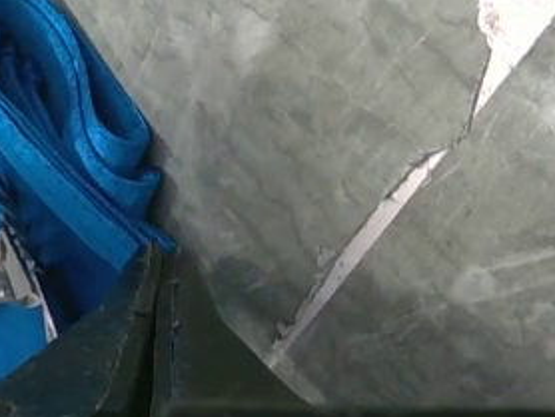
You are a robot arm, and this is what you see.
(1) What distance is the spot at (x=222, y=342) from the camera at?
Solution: 9.7 centimeters
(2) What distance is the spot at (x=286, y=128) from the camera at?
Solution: 13.2 centimeters
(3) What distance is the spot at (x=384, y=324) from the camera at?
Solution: 12.9 centimeters
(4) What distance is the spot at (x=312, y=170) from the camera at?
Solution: 13.1 centimeters
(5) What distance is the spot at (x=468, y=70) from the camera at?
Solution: 10.6 centimeters
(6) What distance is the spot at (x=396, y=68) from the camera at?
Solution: 11.4 centimeters
